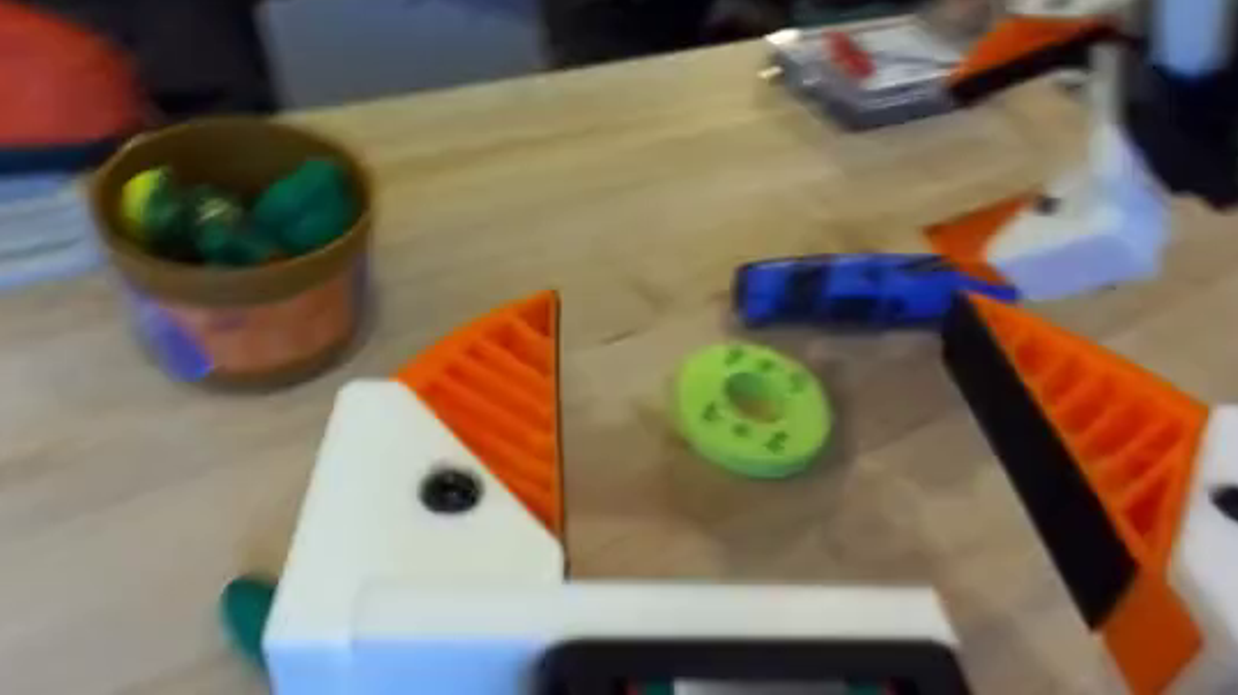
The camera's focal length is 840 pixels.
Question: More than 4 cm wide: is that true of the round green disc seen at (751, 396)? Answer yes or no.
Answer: yes

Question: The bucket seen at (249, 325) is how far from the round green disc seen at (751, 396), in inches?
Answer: 11.2 in

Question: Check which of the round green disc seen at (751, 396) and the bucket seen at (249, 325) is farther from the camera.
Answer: the round green disc

